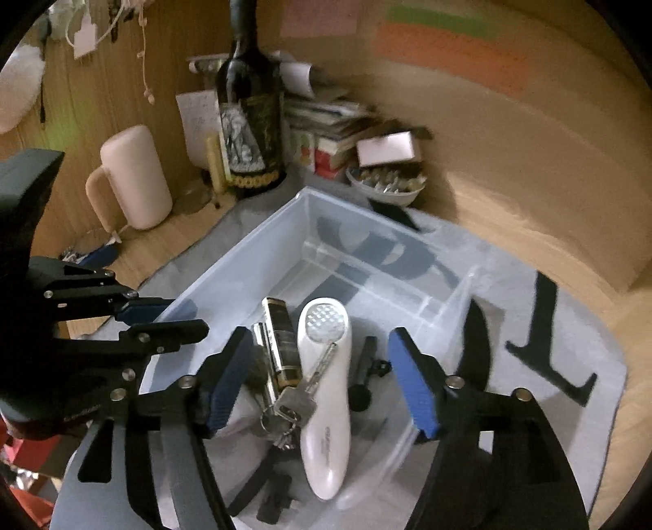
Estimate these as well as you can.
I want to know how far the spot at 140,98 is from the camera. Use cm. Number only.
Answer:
23.4
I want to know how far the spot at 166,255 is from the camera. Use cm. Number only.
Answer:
28.7
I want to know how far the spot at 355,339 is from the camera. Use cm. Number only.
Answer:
20.7
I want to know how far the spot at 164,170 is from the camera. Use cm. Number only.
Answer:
34.1
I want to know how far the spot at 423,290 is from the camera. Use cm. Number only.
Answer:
21.3
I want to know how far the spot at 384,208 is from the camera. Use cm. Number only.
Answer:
29.5
